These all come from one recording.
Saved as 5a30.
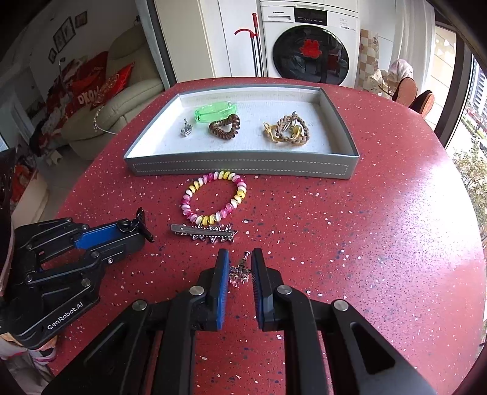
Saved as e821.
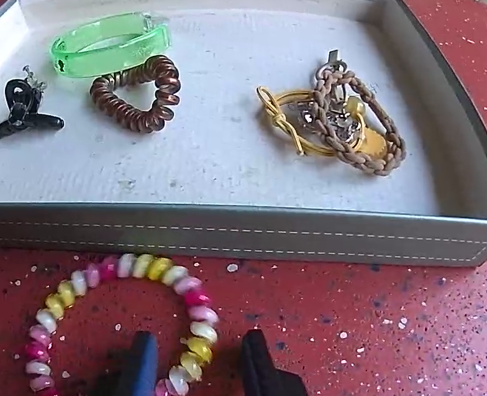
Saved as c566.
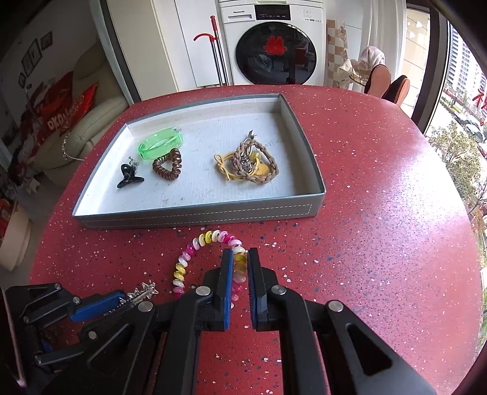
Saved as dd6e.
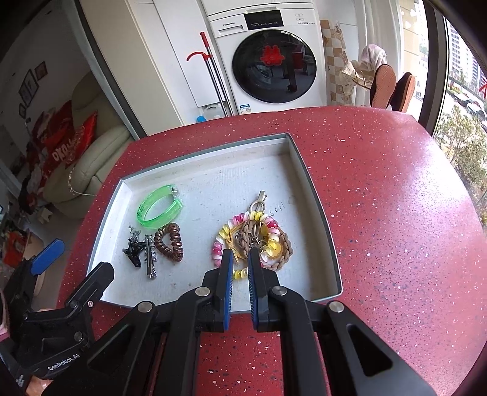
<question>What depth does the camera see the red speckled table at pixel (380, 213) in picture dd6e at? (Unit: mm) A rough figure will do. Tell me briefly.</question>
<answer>Somewhere near 173 millimetres.</answer>
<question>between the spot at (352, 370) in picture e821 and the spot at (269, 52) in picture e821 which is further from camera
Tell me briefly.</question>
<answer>The spot at (269, 52) in picture e821, it's more distant.</answer>
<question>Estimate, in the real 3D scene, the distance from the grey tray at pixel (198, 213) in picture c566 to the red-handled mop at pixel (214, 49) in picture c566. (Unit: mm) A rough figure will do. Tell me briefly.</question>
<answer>approx 1000 millimetres</answer>
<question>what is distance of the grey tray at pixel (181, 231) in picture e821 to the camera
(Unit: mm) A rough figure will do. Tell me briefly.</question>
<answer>Roughly 127 millimetres from the viewpoint.</answer>
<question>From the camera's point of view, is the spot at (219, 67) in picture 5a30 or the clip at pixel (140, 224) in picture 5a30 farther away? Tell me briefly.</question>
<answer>Probably the spot at (219, 67) in picture 5a30.</answer>
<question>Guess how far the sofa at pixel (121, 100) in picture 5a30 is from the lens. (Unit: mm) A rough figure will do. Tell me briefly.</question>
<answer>About 766 millimetres from the camera.</answer>
